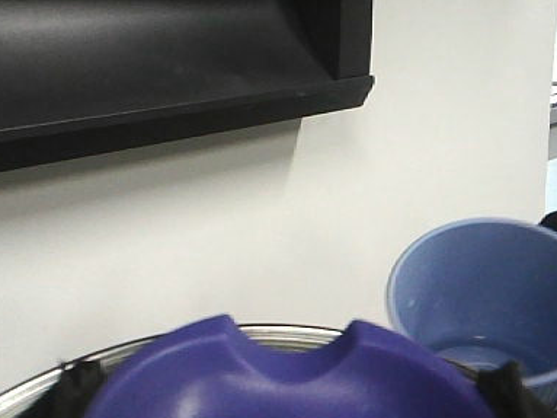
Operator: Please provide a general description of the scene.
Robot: A black, angular fixture resembling a range hood is mounted on a plain white wall. Below it, a purple gripper part partly covers a round, shiny silver rim, and a blue cup is visible at the right.
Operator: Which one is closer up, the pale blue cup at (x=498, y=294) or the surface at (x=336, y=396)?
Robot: surface at (x=336, y=396)
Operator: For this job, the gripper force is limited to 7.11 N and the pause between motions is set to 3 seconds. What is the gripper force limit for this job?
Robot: 7.11 N
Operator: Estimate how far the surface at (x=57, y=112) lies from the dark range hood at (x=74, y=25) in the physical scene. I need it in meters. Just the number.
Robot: 0.056
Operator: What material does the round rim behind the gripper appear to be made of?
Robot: It appears to be made of metal.
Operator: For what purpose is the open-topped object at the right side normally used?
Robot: Holding drinks or other liquids
